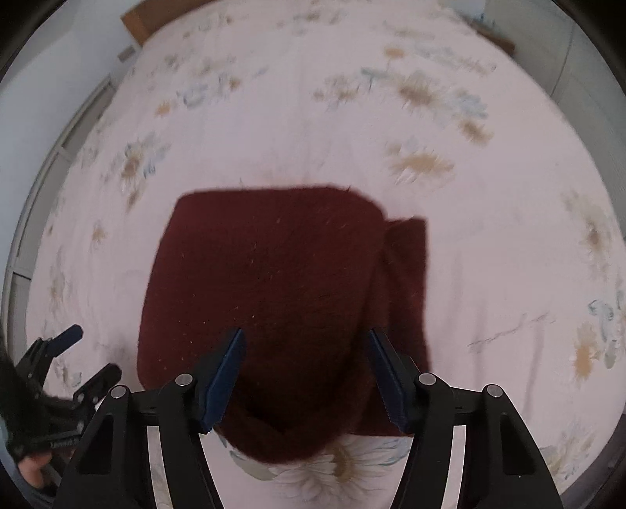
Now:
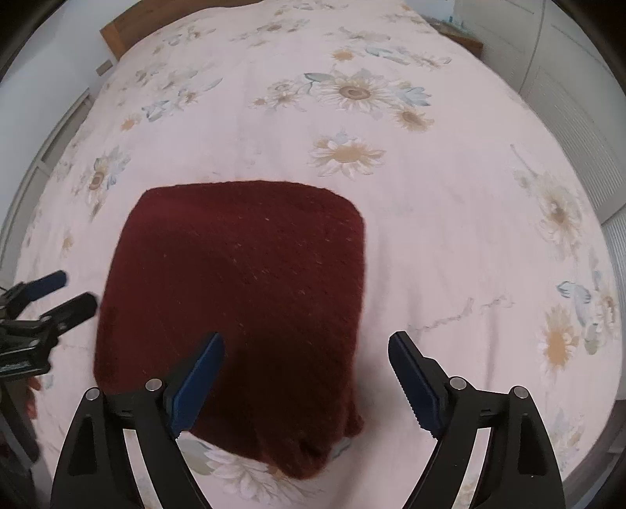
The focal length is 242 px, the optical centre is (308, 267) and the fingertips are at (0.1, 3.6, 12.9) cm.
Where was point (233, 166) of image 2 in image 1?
[300, 164]
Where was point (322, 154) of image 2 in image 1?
[395, 161]
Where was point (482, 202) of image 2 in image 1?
[535, 222]
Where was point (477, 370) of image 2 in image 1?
[523, 379]
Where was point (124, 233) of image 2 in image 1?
[168, 233]
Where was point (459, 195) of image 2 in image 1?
[517, 214]
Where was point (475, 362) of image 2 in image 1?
[522, 371]
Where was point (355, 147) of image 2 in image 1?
[426, 156]
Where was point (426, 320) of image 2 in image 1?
[489, 333]
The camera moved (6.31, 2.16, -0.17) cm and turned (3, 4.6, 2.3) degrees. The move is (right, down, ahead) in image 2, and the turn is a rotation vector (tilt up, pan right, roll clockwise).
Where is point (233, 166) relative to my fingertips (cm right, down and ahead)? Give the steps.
Match in image 1: (300, 164)
Lens distortion: too large to triangulate
Estimated depth ≈ 29.2 cm
Right of the camera ≈ -10.1 cm
Down from the camera ≈ -13.6 cm
Offset = (right, down, depth) - fingertips = (-10.1, -13.6, 29.2) - (0.1, 3.6, 12.9) = (-10.2, -17.2, 16.3) cm
Would closing now pinch that exact spot? no
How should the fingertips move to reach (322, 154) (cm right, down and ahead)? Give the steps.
Match in image 1: (395, 161)
Lens distortion: too large to triangulate
Estimated depth ≈ 27.7 cm
Right of the camera ≈ 1.7 cm
Down from the camera ≈ -14.1 cm
Offset = (right, down, depth) - fingertips = (1.7, -14.1, 27.7) - (0.1, 3.6, 12.9) = (1.6, -17.7, 14.8) cm
Would closing now pinch that exact spot? no
